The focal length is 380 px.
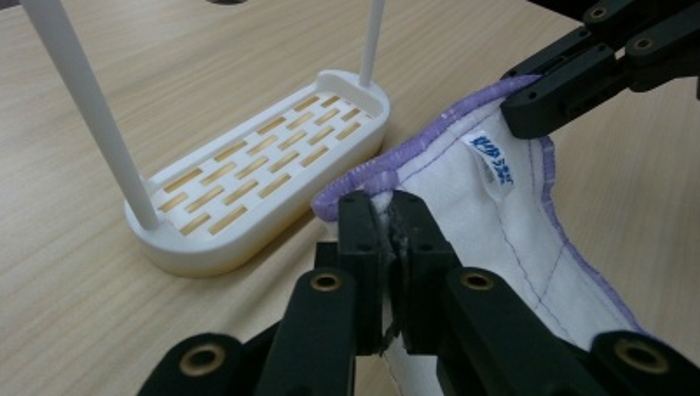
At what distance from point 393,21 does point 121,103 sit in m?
0.249

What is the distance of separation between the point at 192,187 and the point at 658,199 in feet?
0.961

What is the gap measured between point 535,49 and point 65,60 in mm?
377

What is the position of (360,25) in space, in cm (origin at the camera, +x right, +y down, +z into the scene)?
(1.0, -16.0, 34.9)

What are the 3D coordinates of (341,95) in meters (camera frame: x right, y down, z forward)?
(-0.006, -0.070, 0.256)

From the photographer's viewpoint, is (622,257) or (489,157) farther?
(622,257)

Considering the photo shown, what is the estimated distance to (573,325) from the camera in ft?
0.564

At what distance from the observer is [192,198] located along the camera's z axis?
192mm

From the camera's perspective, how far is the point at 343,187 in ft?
0.356

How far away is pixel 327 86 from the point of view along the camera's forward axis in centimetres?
25.6

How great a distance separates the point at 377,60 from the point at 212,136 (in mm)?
156

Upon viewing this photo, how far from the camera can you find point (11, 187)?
0.195 metres

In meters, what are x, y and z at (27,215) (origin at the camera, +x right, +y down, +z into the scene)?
(-0.161, 0.009, 0.187)

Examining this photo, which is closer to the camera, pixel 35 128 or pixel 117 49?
pixel 35 128

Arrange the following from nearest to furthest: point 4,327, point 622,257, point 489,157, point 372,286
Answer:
point 372,286 < point 489,157 < point 4,327 < point 622,257

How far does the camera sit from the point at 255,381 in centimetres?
6.2

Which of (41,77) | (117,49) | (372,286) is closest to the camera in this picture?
(372,286)

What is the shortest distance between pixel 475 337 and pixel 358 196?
50 mm

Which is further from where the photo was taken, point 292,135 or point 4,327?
point 292,135

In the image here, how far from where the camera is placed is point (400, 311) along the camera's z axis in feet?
0.265

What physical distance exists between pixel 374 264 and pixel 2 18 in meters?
0.378

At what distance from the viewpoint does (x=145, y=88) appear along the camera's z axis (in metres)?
0.258

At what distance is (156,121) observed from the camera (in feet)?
0.785
